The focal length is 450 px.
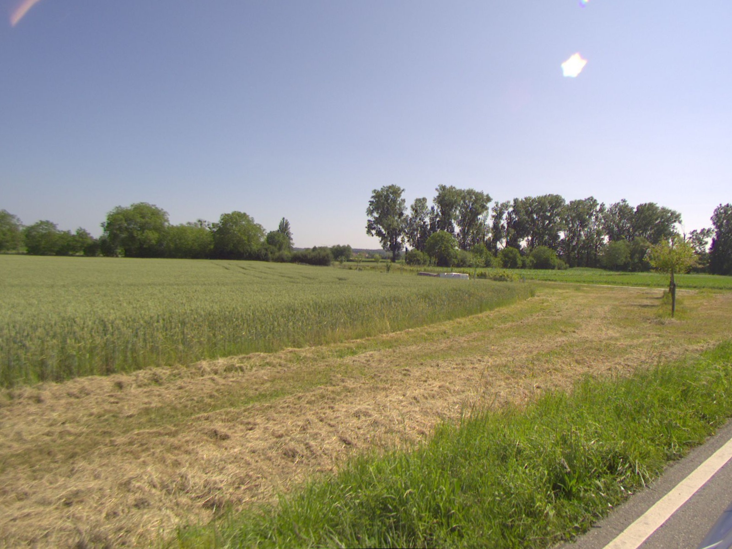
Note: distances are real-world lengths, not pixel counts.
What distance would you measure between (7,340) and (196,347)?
9.26 ft

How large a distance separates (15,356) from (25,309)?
3.09 m

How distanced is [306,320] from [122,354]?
4.22 m

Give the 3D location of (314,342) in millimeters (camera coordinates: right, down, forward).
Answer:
(-1197, 1536, 10716)

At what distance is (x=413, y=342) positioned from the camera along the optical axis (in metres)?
11.5

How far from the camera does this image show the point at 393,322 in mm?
13200

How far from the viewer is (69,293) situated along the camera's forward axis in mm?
15263

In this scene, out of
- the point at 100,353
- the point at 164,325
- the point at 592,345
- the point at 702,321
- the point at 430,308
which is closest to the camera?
the point at 100,353

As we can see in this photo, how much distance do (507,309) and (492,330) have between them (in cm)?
545

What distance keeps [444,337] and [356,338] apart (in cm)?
258

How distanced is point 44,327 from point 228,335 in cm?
305

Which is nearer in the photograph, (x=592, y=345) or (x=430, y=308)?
(x=592, y=345)

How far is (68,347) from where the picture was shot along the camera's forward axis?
7560 millimetres

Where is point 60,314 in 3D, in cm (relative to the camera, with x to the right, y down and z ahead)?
(-588, 75, 910)

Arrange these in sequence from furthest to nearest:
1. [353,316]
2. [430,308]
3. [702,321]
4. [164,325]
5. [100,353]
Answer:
[702,321] > [430,308] > [353,316] > [164,325] > [100,353]

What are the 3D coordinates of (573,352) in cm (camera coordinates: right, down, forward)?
(483, 173, 1036)

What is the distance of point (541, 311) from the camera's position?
1931 centimetres

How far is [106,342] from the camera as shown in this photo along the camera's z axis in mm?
8015

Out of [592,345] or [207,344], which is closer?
[207,344]

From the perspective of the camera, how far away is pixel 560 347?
10905 mm

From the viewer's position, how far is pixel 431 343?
11.6 metres

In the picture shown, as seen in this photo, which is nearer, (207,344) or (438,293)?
(207,344)

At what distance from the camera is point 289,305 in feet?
39.7
